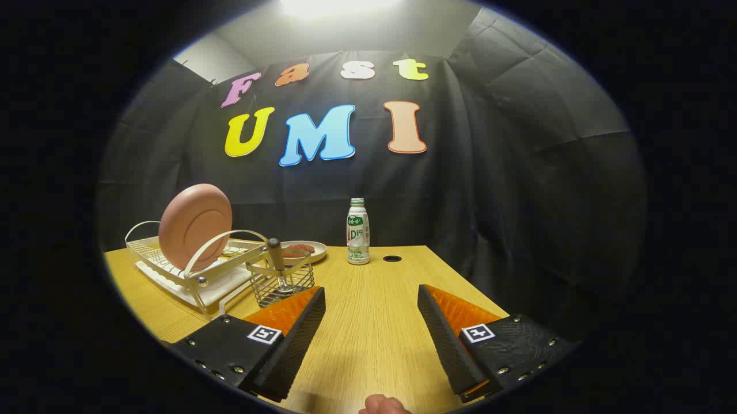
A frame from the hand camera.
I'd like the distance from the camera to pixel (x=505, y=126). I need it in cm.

50.4 centimetres

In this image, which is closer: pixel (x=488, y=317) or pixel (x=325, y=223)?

pixel (x=488, y=317)

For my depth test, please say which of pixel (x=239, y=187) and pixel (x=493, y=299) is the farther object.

pixel (x=239, y=187)

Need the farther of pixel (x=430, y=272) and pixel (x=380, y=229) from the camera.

pixel (x=380, y=229)

